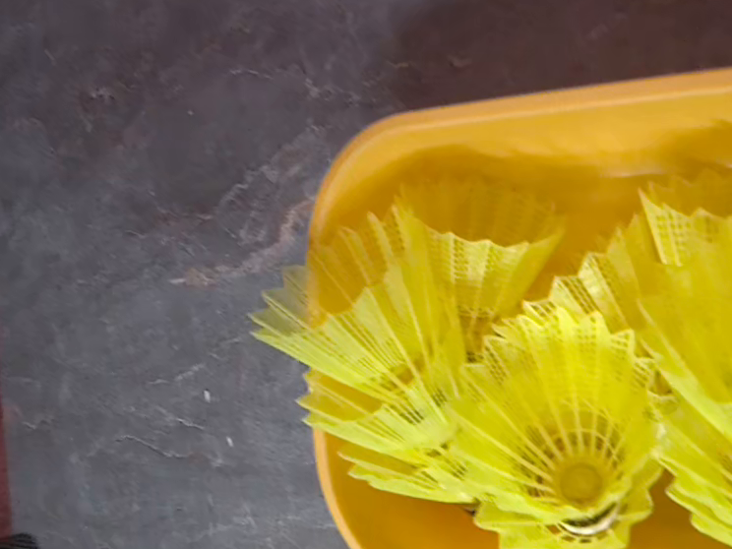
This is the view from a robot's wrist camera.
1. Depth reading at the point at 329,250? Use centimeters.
26.1
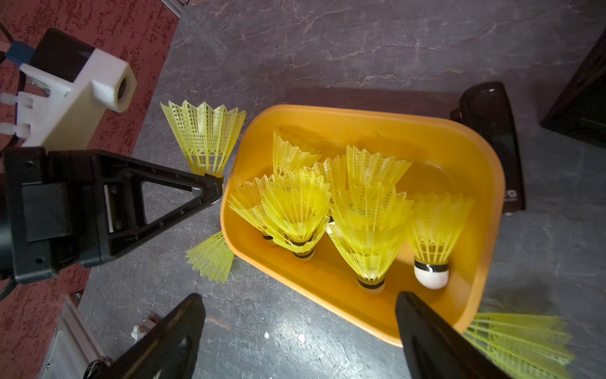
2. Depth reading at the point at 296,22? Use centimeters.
34.3
